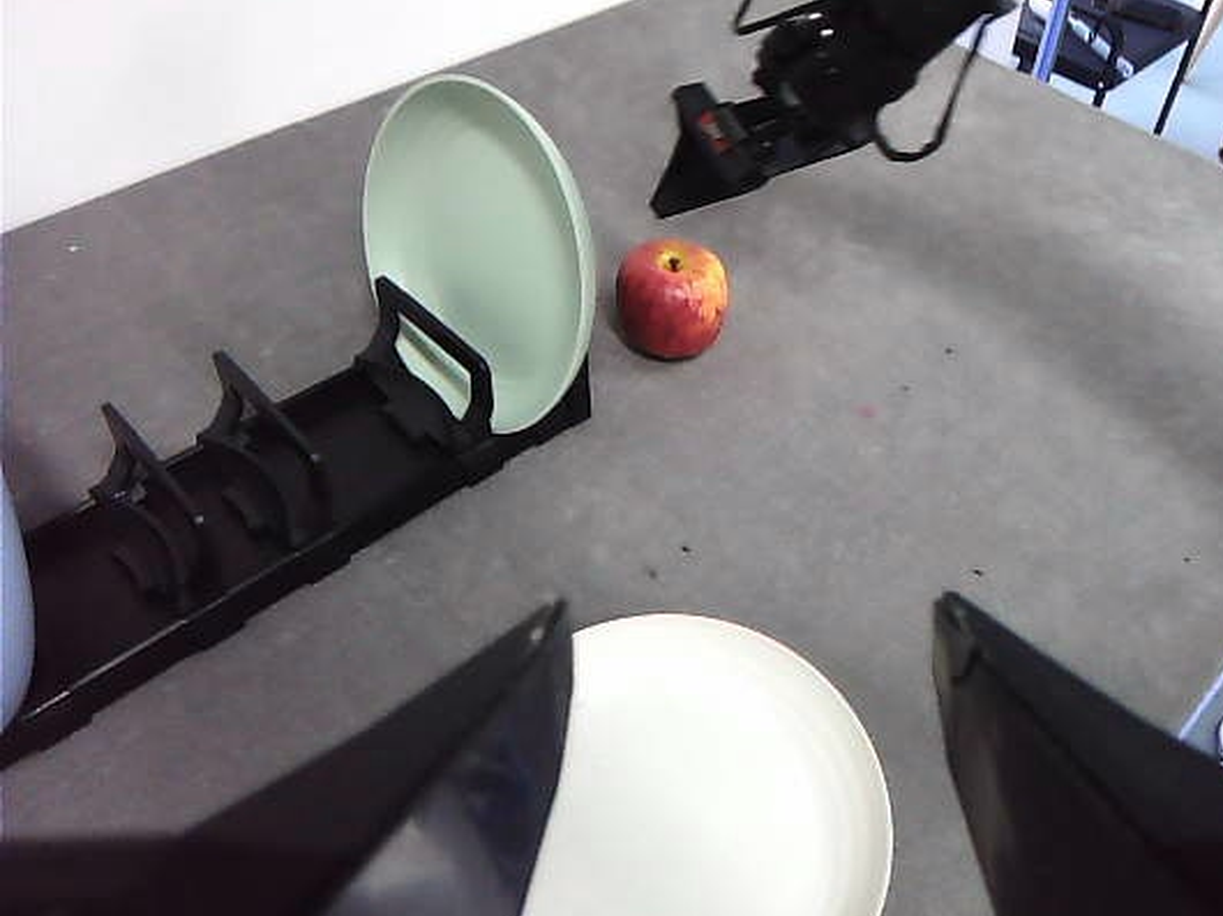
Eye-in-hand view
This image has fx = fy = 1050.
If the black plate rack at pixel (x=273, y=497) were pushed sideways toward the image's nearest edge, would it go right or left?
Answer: Left.
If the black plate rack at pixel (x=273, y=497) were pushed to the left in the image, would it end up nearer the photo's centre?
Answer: No.
